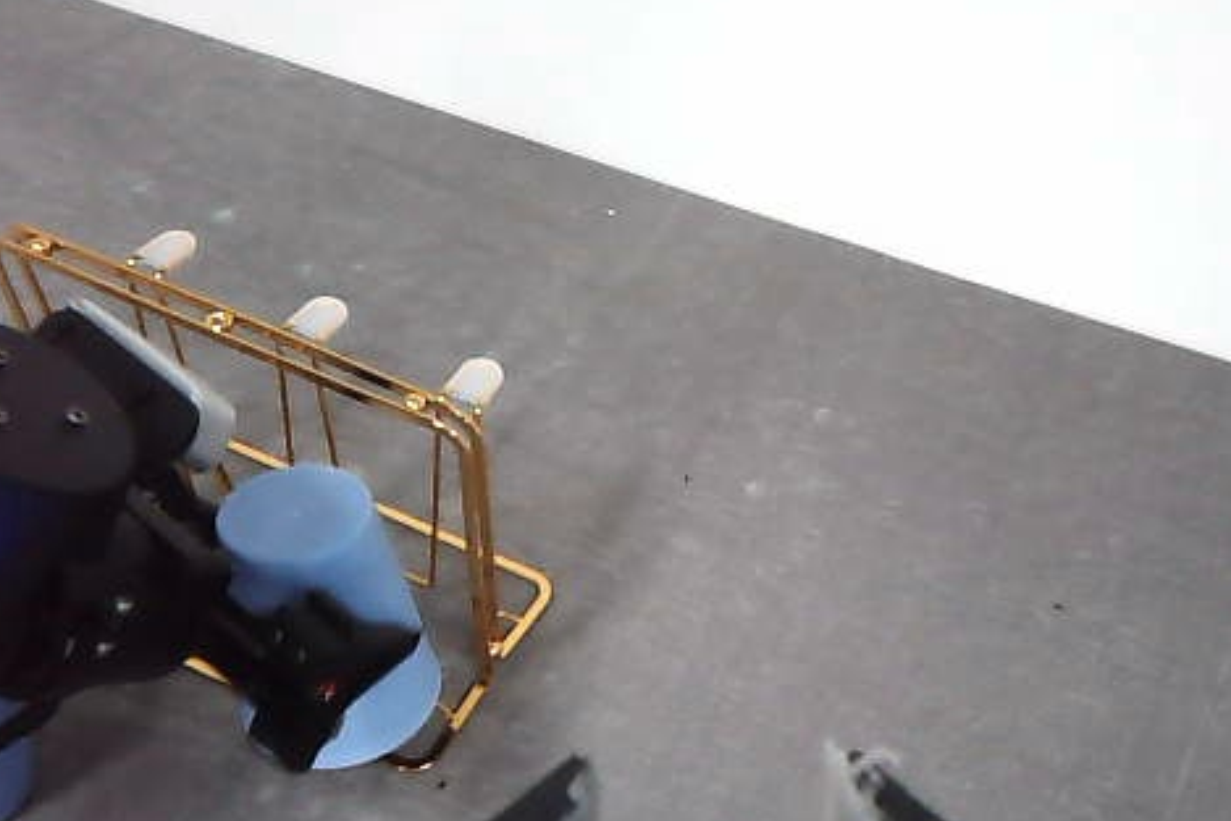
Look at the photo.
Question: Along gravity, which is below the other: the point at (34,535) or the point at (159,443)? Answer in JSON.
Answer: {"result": "point at (159,443)"}

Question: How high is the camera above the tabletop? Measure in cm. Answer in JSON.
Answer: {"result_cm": 48.6}

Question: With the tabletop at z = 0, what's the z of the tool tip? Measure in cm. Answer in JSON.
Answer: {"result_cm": 36.9}

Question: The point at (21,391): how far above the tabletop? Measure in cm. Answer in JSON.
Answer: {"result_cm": 25.0}

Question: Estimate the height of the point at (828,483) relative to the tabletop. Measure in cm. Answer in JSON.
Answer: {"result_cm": 0.0}

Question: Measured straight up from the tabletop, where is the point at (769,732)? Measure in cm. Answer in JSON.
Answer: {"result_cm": 0.0}

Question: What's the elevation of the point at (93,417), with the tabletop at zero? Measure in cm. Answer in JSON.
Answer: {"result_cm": 23.9}

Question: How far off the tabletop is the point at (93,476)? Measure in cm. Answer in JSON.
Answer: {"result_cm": 23.7}

